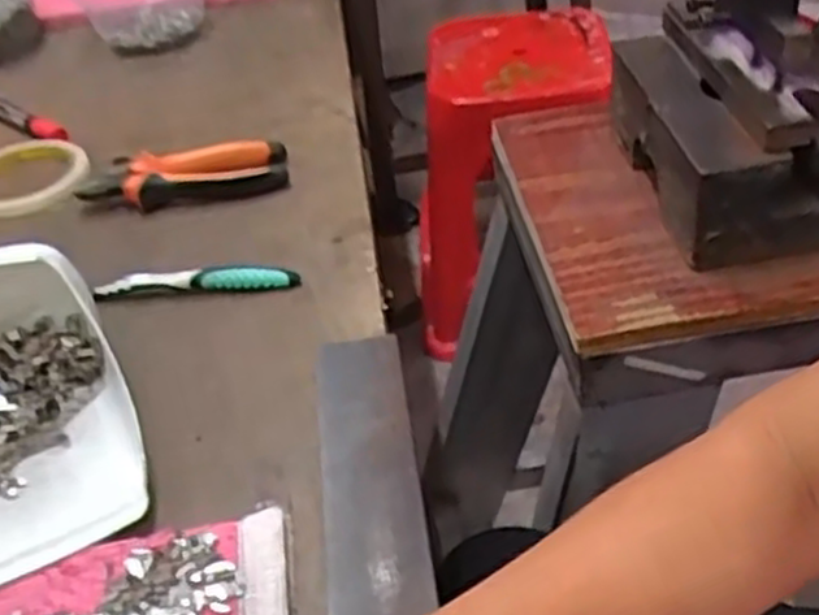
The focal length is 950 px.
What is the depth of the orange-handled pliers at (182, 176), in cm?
71.2
